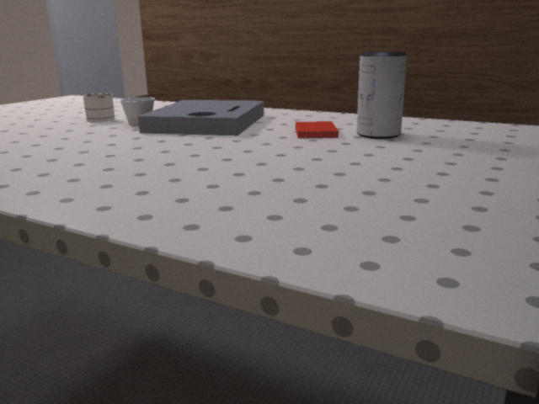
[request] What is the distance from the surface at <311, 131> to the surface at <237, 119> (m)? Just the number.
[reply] 0.12
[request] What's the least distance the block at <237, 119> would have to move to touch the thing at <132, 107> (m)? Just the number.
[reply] 0.01
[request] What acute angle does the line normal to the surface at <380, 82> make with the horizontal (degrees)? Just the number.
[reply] 0
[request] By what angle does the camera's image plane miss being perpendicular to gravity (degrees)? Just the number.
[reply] 71
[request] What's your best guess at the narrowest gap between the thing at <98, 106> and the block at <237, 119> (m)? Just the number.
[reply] 0.11
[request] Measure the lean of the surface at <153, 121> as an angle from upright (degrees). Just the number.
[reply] 0
